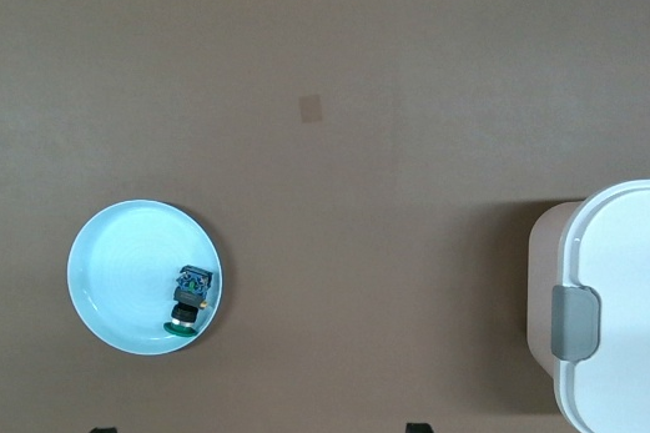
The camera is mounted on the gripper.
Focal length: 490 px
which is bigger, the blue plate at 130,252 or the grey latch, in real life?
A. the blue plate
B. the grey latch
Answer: A
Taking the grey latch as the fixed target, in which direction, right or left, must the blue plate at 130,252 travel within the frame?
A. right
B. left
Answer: A
